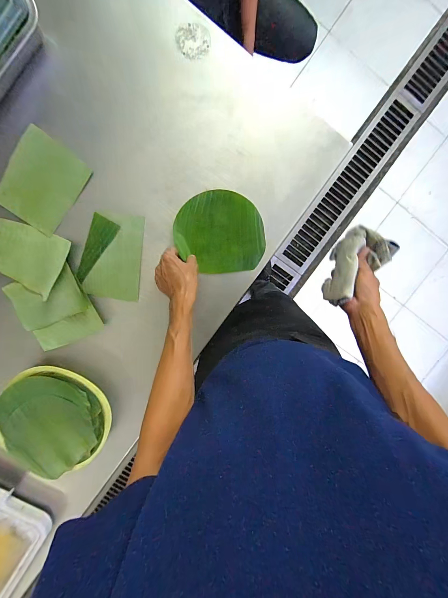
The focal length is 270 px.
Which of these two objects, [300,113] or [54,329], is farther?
[54,329]

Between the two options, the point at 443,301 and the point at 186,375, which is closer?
the point at 186,375

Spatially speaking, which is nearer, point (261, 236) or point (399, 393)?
point (399, 393)

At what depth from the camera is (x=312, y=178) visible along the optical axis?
53.9 centimetres

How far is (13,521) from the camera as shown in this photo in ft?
2.180

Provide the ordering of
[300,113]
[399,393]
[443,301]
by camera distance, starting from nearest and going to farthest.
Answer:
[399,393] < [300,113] < [443,301]

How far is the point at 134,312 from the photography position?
1.961 ft

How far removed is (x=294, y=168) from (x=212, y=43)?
28.7 centimetres

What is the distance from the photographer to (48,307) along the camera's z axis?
1.938 ft

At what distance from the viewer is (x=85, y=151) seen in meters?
0.523

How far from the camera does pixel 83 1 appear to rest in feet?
1.632

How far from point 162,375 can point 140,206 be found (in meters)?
0.351

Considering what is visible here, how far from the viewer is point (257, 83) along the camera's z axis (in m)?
0.527

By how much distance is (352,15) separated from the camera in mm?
1243

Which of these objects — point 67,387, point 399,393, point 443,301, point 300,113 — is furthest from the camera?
point 443,301

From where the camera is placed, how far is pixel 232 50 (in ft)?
1.674

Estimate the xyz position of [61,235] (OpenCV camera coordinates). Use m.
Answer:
(-0.337, -0.134, 0.555)

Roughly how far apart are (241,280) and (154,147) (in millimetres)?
325

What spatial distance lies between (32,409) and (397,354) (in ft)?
2.455

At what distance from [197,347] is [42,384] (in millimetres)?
347

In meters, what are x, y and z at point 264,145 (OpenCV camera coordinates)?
(0.083, -0.314, 0.529)

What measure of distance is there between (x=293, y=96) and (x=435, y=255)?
1.560m

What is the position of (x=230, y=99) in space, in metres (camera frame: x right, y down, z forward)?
(0.013, -0.402, 0.521)
